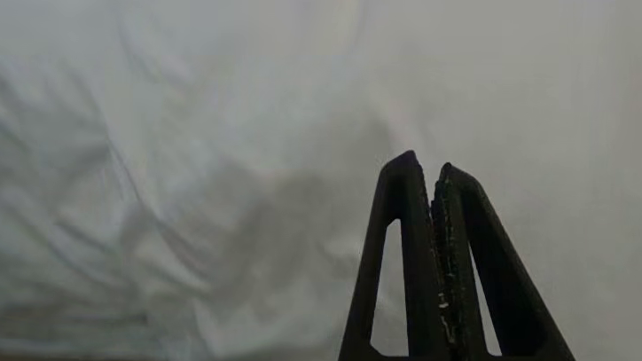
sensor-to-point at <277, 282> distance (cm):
42
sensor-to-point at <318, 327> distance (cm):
43
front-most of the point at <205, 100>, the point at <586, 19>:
point at <586, 19>
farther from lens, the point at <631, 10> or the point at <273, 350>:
point at <273, 350>
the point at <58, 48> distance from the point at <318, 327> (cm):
28
